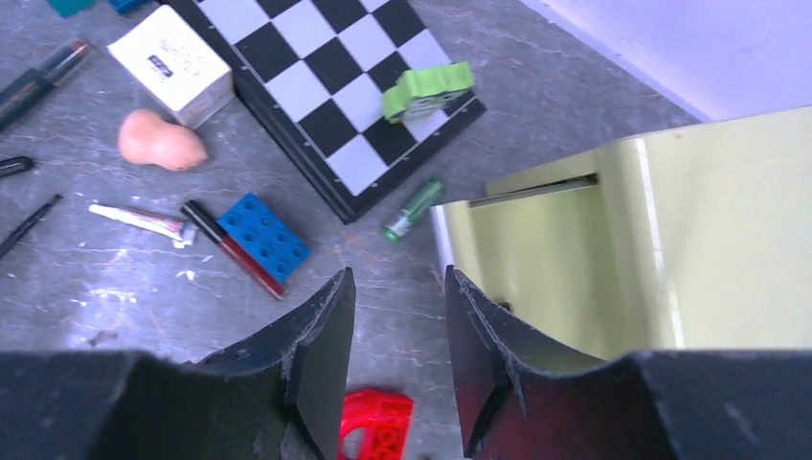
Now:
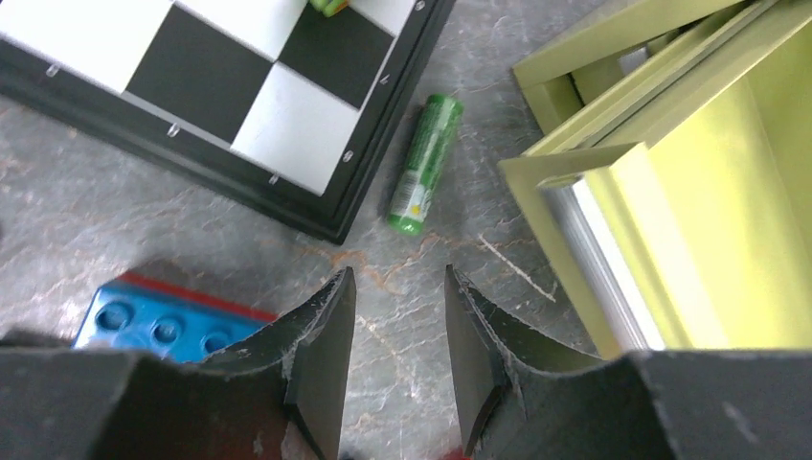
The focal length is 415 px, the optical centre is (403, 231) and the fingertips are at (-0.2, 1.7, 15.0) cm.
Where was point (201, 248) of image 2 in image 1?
[288, 202]
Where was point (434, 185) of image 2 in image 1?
[413, 221]
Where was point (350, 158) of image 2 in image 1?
[375, 186]
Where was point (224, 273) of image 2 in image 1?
[293, 218]
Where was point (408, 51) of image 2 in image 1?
[422, 151]
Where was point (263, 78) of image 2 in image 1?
[352, 137]
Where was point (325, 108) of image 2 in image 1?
[372, 159]
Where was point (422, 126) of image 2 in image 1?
[419, 190]
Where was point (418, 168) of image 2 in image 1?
[409, 210]
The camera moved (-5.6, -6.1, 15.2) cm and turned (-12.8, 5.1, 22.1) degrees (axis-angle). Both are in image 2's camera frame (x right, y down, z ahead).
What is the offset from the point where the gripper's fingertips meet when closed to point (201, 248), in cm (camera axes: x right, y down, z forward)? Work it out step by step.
In image 1: (288, 202)
Lens distortion: small
With the camera's turn undone = (288, 202) rotated by (12.8, -5.1, -22.1) degrees = (223, 162)
Parallax in y = 162 - 248 = -86 px
Pixels from centre = 162 - 231 = -69 px
Depth = (focal length * move down - pixels from centre * move ahead) / parallax = (415 * (-6.1) - (-69) * 15.2) / (-86) = (-2531.5 - (-1048.8)) / (-86) = -1482.7 / (-86) = 17.2 cm
Right of the camera = (x - centre x) * depth / focal length = (201 - 403) * 17.2 / 415 = -8.4 cm
Down from the camera = (y - centre y) * depth / focal length = (248 - 231) * 17.2 / 415 = 0.7 cm
From the fingertips = (right, down, depth) - fingertips = (-8.4, 0.7, 17.2) - (-0.2, 1.7, 15.0) = (-8.2, -1.0, 2.2) cm
Between the fingers? no
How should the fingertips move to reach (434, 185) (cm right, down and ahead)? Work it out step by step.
In image 1: (413, 221)
Lens distortion: small
With the camera's turn undone = (413, 221) rotated by (12.8, -5.1, -22.1) degrees = (354, 132)
Parallax in x = 354 - 434 = -80 px
Pixels from centre = 354 - 403 = -49 px
Depth = (focal length * move right - pixels from centre * move ahead) / parallax = (415 * (-5.6) - (-49) * 15.2) / (-80) = (-2324 - (-744.8)) / (-80) = -1579.2 / (-80) = 19.7 cm
Right of the camera = (x - centre x) * depth / focal length = (434 - 403) * 19.7 / 415 = 1.5 cm
Down from the camera = (y - centre y) * depth / focal length = (185 - 231) * 19.7 / 415 = -2.2 cm
From the fingertips = (right, down, depth) - fingertips = (1.5, -2.2, 19.7) - (-0.2, 1.7, 15.0) = (1.7, -3.9, 4.7) cm
Between the fingers? no
